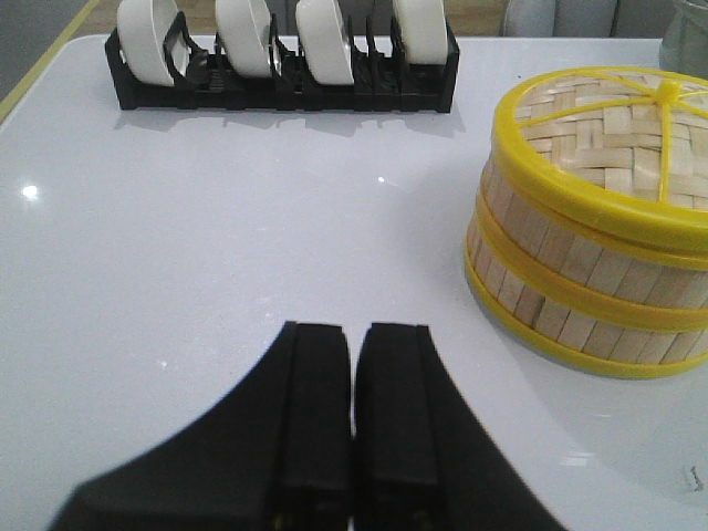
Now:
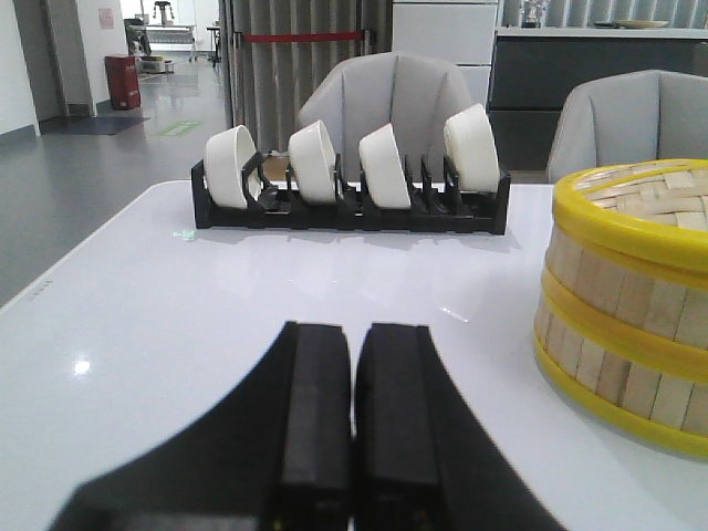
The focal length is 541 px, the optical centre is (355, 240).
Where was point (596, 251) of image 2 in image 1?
[526, 198]
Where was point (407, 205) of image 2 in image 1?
[350, 82]
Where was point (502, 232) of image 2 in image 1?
[448, 110]
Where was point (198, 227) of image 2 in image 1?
[123, 108]
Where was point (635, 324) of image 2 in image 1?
[553, 268]
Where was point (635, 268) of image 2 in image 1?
[559, 221]
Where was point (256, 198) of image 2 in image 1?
[183, 72]
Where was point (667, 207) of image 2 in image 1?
[599, 160]
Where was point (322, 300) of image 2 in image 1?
[262, 206]
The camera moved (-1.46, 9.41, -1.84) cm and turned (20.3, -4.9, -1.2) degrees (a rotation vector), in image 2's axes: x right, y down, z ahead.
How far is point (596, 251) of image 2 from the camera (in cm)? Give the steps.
Same point in image 1: (526, 198)
Lens distortion: small
With the camera's turn undone = (526, 198) rotated by (-20.3, 4.9, 1.2) degrees = (585, 400)
Shift in y = 400 − 251 = 149 px
Pixels from centre = 400 − 240 = 160 px
Depth = (focal length × move down − pixels from centre × move ahead) ÷ shift = (541 × 9.41 − 160 × (-1.84)) ÷ 149 = (5090.81 − (-294.4)) ÷ 149 = 5385.21 ÷ 149 = 36.1 cm
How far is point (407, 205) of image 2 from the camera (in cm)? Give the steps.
Same point in image 1: (350, 82)
Lens distortion: small
With the camera's turn undone = (350, 82) rotated by (-20.3, 4.9, 1.2) degrees = (397, 278)
Shift in y = 278 − 205 = 73 px
Pixels from centre = 278 − 240 = 38 px
Depth = (focal length × move down − pixels from centre × move ahead) ÷ shift = (541 × 9.41 − 38 × (-1.84)) ÷ 73 = (5090.81 − (-69.92)) ÷ 73 = 5160.73 ÷ 73 = 70.7 cm
